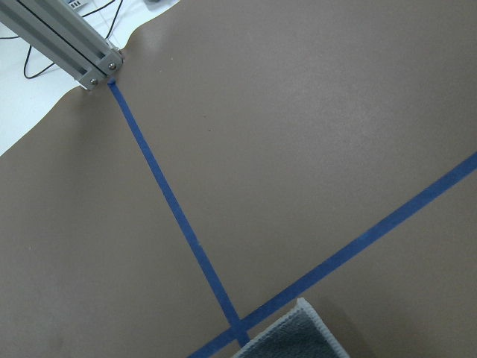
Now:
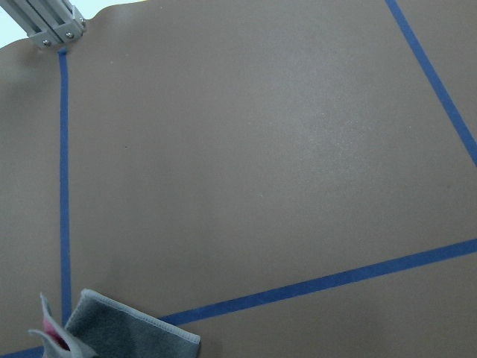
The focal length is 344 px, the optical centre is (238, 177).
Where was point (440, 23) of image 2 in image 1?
out of view
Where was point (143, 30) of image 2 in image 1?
[177, 36]
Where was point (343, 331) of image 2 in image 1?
out of view
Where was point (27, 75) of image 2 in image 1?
[86, 116]
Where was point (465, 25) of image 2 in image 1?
out of view
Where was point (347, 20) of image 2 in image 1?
out of view
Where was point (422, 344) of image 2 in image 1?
out of view
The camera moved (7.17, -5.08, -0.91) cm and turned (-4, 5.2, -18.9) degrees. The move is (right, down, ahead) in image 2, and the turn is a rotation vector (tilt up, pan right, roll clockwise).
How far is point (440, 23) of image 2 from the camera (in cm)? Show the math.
Same point in image 1: out of view, so can't triangulate
Estimated depth ≈ 36.3 cm
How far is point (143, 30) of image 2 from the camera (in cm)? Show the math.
Same point in image 1: (177, 36)
Lens distortion: small
Corrected for the turn = (177, 36) rotated by (4, -5.2, 18.9) degrees = (198, -13)
Disparity in x = 198 − 143 = 55 px
Pixels from centre = 198 − 238 = -40 px
Depth = (focal length × move right − pixels from centre × move ahead) ÷ disparity = (344 × 7.17 − (-40) × (-0.91)) ÷ 55 = (2466.48 − 36.4) ÷ 55 = 2430.08 ÷ 55 = 44.2 cm
